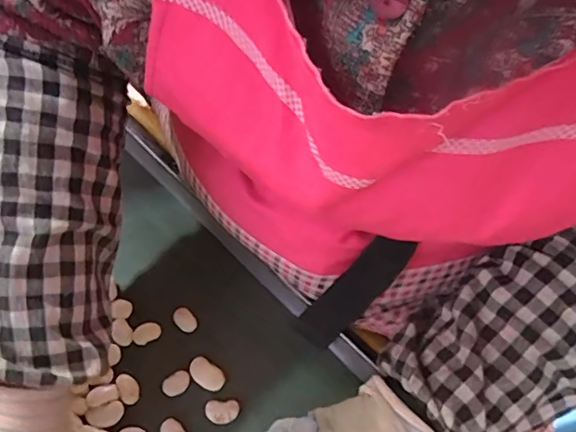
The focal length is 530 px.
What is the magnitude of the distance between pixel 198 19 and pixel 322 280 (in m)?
0.219

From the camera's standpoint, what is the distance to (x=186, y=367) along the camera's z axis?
1.393 ft

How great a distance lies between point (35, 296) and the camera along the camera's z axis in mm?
310

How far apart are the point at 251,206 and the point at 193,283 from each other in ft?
0.385

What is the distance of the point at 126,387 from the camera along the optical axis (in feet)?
1.344

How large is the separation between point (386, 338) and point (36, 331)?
258 mm

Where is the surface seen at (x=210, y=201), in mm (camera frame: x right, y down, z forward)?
(-62, -12, 419)

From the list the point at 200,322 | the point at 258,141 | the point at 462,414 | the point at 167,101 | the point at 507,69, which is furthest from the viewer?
the point at 200,322

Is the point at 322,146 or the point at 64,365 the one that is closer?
the point at 322,146

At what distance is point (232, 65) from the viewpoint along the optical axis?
24.5 cm

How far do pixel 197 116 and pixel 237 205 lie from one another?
0.375ft

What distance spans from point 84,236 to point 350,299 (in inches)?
7.47

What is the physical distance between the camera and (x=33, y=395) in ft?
1.018

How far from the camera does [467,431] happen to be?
342 millimetres

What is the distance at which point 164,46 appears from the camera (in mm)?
260

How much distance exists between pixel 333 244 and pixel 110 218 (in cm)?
15.3

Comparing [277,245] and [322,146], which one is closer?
[322,146]

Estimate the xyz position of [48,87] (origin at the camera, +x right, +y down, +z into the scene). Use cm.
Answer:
(-14.1, -7.6, 30.5)

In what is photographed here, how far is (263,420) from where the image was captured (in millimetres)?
413

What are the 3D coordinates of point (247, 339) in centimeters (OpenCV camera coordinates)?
(-3.4, 10.3, 44.2)

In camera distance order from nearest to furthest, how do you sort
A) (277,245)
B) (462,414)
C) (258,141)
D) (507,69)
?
(507,69)
(258,141)
(462,414)
(277,245)

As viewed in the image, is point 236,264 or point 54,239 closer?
point 54,239

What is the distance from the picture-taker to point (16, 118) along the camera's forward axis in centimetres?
29.7
